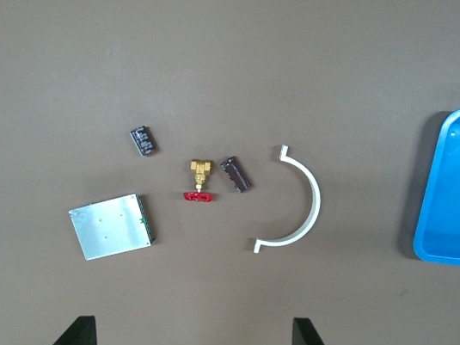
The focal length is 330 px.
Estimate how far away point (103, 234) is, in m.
0.605
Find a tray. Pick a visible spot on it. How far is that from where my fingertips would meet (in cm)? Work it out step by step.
Where the fingertips would meet: at (194, 336), depth ≈ 16.4 cm
Tray: at (451, 227), depth ≈ 59.9 cm
Forward = object depth - fingertip depth = 59.9 - 16.4 = 43.5 cm
Right of the fingertips ≈ 44.0 cm
Down from the fingertips ≈ -3.1 cm
Total distance = sqrt(forward^2 + right^2 + down^2) = sqrt(43.5^2 + 44.0^2 + (-3.1)^2) = 62.0 cm
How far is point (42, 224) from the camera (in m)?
0.647
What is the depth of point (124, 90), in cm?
58.3
